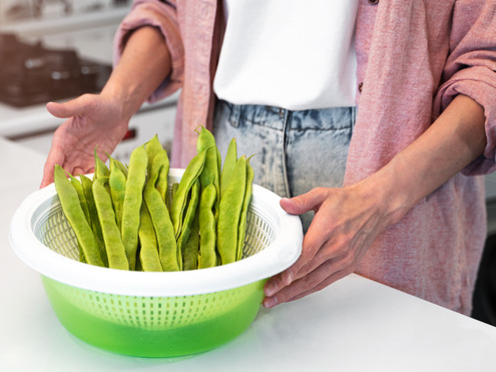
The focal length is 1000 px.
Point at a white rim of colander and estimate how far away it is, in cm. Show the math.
Location: (157, 279)
Edge pixels: (17, 255), (298, 255)
Size in pixels = 298 - 17 = 281 px
Real size ≈ 24.4 cm
Distance from the camera = focal length * real size / size in pixels = 1000 * 24.4 / 281 = 86.8 cm
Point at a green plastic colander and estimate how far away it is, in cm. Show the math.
Location: (154, 295)
Edge pixels: (14, 251), (295, 261)
Size in pixels = sqrt((295 - 14)^2 + (261 - 251)^2) = 281 px
Real size ≈ 25.4 cm
Distance from the camera = focal length * real size / size in pixels = 1000 * 25.4 / 281 = 90.4 cm
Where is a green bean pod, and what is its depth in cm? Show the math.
Location: (133, 203)
Edge pixels: (130, 269), (138, 146)
Size in pixels = sqrt((138 - 130)^2 + (269 - 146)^2) = 123 px
Real size ≈ 12.2 cm
Distance from the camera = focal length * real size / size in pixels = 1000 * 12.2 / 123 = 99.2 cm
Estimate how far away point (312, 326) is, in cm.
98.2
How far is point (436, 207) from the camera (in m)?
1.18
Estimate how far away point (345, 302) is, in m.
1.02
